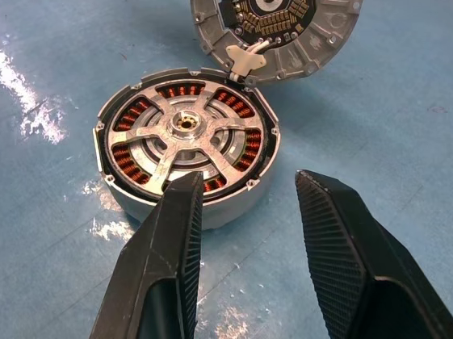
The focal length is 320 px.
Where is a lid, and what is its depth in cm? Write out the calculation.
Location: (274, 14)
Edges: (193, 18), (357, 18)
Span in pixels = 357 - 193 = 164 px
Actual span ≈ 9.0 cm
Distance = focal length · actual span / span in pixels = 320 · 9.0 / 164 = 17.6 cm
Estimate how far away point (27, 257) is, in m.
0.161
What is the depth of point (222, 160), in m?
0.157
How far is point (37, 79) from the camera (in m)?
0.240
